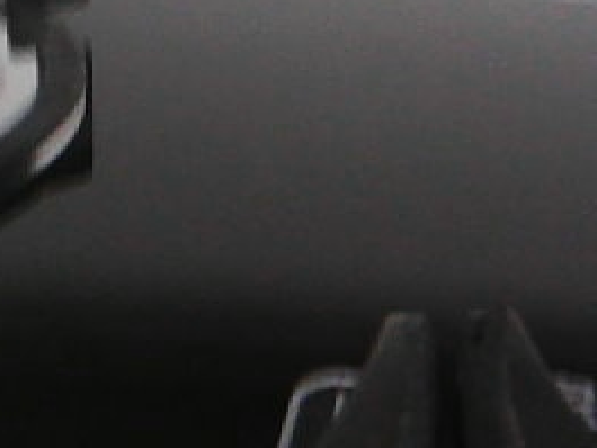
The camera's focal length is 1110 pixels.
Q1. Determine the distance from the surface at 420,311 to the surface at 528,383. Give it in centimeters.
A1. 18.0

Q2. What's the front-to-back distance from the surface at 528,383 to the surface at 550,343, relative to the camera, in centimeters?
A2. 16.6

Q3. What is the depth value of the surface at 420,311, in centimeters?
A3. 27.6

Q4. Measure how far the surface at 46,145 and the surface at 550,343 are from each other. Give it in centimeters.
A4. 15.4

